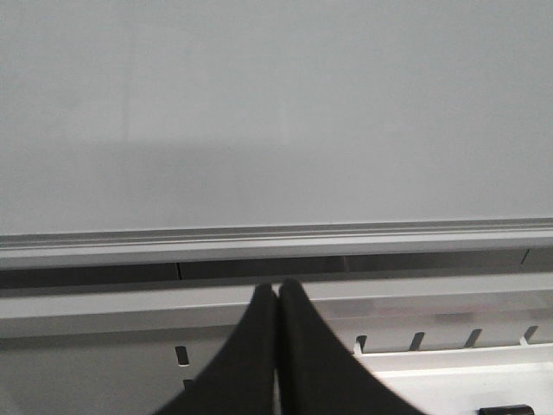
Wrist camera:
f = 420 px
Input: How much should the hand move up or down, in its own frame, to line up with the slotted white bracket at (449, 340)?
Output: down 13.5 centimetres
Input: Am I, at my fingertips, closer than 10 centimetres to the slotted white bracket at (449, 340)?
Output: no
